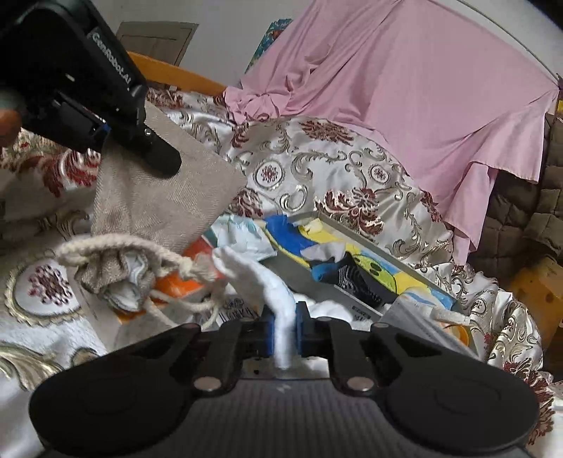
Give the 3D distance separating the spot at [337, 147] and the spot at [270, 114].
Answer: Roughly 336 millimetres.
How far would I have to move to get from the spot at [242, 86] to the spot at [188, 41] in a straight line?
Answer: Roughly 641 millimetres.
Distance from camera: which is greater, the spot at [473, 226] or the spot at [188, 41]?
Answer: The spot at [188, 41].
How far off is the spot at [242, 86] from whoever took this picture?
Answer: Roughly 1023 millimetres.
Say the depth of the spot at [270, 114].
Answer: Roughly 841 millimetres.
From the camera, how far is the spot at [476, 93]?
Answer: Roughly 752 millimetres.
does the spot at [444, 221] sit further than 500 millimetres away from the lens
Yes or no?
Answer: Yes.
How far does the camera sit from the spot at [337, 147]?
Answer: Roughly 649 millimetres.
